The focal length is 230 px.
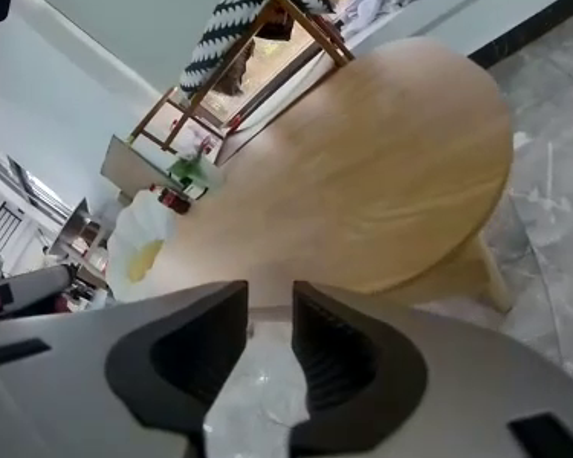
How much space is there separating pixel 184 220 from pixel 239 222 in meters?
0.451

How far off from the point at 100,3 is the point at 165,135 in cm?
83.3

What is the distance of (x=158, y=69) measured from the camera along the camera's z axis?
3.134 ft

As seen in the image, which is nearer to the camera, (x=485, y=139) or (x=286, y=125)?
(x=485, y=139)

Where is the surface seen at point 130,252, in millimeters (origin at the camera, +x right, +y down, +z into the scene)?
(-1177, 229, 1592)

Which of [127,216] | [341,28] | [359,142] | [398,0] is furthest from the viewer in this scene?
[127,216]

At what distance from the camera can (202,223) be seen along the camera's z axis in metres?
0.597

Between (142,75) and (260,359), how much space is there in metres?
1.527

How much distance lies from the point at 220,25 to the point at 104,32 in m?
1.093

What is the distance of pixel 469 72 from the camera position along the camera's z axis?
0.180 meters

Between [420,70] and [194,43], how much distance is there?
42.76 inches

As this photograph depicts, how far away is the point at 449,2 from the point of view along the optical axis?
42.3 cm

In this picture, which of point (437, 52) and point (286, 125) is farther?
point (286, 125)

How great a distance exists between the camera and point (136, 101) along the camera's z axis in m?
0.982

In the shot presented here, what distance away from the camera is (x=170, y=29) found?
0.759 metres

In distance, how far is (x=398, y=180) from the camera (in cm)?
20.7

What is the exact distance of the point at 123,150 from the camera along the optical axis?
4.164 feet

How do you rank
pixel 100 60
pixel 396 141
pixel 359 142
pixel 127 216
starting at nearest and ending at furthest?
1. pixel 396 141
2. pixel 359 142
3. pixel 100 60
4. pixel 127 216

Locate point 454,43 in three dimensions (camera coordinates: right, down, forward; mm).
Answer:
(614, -607, 540)

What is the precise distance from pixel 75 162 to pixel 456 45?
8.746ft

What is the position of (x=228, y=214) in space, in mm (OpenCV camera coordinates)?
(-125, -29, 492)

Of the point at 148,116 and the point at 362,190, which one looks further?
the point at 148,116

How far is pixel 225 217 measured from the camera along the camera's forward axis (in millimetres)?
496
